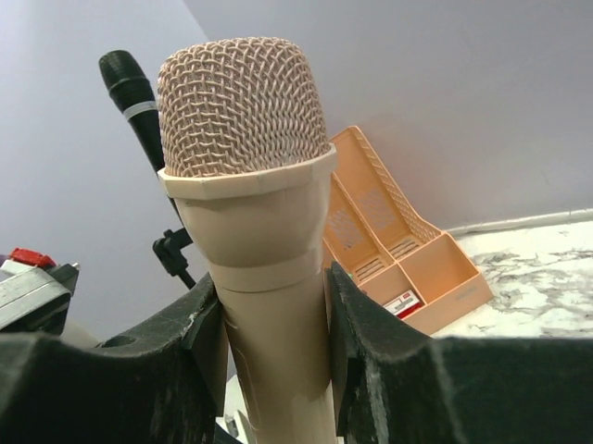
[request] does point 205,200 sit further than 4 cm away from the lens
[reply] yes
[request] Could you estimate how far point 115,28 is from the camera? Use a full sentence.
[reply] Relative to the camera, point 115,28 sits at a depth of 73.7 cm.
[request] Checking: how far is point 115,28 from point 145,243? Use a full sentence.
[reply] Point 115,28 and point 145,243 sit about 44.9 cm from each other.
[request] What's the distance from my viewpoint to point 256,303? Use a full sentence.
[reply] The depth of point 256,303 is 9.3 cm.
